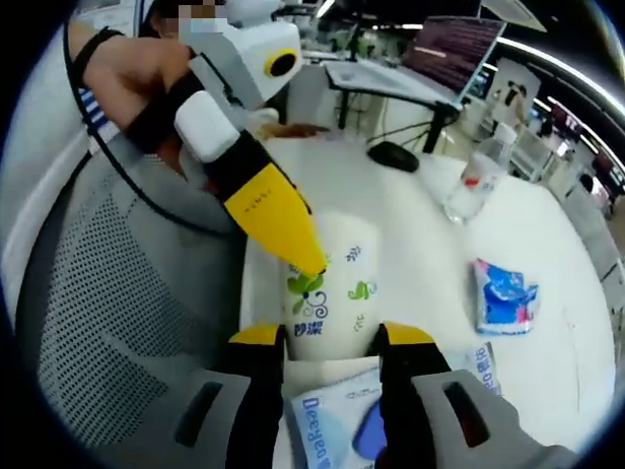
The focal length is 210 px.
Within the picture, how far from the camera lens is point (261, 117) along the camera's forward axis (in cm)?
72.5

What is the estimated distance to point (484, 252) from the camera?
25.5cm

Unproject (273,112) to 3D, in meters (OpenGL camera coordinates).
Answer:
(-0.173, 0.519, -0.802)

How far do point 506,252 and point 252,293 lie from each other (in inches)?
15.71

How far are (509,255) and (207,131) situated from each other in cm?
43.2

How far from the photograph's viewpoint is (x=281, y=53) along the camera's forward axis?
10.3cm

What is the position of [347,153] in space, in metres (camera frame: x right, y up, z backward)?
(0.065, 0.151, -0.380)

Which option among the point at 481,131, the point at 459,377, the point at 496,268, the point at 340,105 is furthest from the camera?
the point at 481,131

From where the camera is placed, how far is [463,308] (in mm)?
198

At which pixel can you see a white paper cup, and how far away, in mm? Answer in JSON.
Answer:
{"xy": [330, 280], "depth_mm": 104}

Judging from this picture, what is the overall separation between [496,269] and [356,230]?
10.68 inches

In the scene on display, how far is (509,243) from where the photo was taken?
27.4 centimetres

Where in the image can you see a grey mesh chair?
[121,316]

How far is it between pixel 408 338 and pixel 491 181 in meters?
0.27

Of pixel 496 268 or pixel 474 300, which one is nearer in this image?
pixel 474 300

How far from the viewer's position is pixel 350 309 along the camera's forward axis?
0.10 meters

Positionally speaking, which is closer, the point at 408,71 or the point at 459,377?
the point at 459,377

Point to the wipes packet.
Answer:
(325,427)

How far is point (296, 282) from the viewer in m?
0.11

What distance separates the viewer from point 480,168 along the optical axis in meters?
0.21
